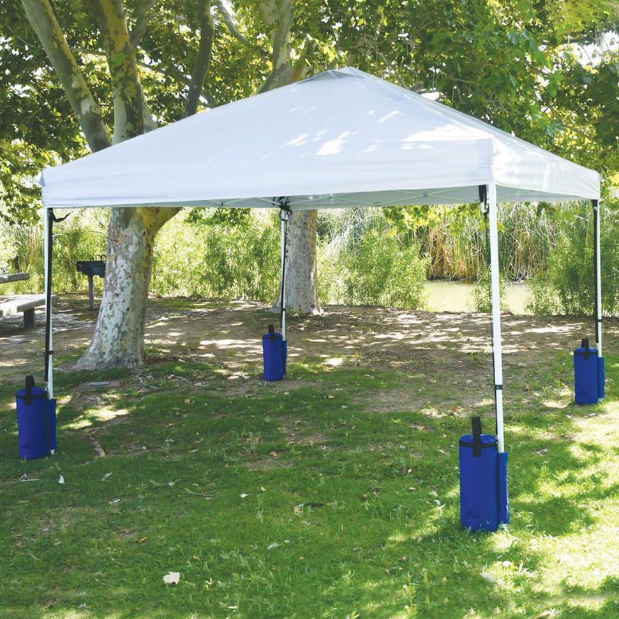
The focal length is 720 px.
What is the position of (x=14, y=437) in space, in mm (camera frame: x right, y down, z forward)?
(-2090, 908, 5154)

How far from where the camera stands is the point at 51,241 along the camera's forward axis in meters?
4.58

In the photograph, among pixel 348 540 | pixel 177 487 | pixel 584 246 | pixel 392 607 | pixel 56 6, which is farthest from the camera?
pixel 584 246

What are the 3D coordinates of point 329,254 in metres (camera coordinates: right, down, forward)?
(0.37, -1.00, 13.19)

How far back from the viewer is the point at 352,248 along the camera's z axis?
44.6ft

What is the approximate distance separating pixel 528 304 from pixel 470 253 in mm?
2242

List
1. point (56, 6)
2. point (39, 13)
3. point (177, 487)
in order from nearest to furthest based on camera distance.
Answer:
1. point (177, 487)
2. point (39, 13)
3. point (56, 6)

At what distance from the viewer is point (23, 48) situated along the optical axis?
803cm

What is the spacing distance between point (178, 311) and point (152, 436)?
624 cm

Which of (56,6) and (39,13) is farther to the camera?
(56,6)

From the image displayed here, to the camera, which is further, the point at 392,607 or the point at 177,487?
the point at 177,487

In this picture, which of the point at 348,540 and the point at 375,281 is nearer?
the point at 348,540

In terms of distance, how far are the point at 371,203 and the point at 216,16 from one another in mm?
4330

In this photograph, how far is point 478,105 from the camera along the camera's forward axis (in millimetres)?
6334

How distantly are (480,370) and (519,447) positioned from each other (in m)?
2.47

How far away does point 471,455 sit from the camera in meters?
3.35

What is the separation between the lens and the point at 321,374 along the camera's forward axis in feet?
23.0

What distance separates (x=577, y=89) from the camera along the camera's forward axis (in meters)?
7.57

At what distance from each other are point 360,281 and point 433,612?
9595 millimetres

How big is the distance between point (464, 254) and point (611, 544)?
10.2m

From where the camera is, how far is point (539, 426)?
507 cm

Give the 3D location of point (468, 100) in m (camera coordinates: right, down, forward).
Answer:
(1.45, -1.91, 6.59)

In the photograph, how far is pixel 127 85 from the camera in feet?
22.4
